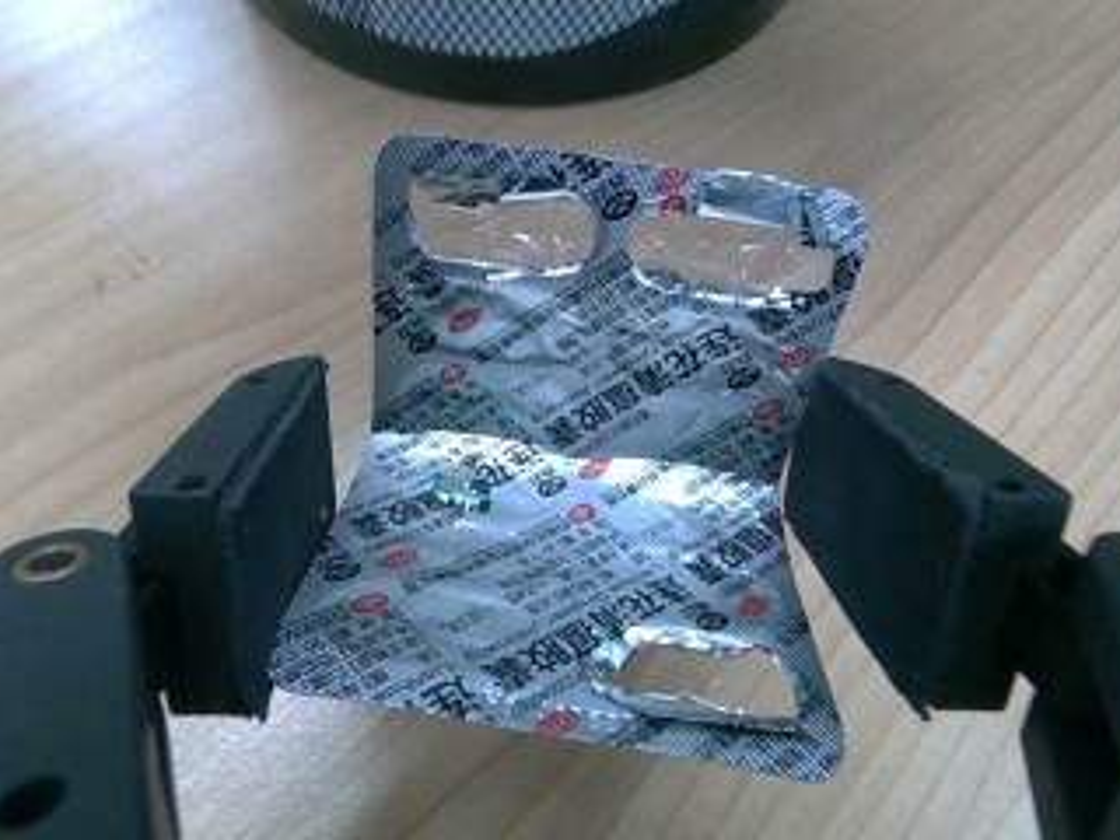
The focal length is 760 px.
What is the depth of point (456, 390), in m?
0.117
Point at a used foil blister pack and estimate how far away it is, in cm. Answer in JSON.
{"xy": [558, 526], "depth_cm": 10.4}
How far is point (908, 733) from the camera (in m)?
0.140
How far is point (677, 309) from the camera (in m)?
0.106
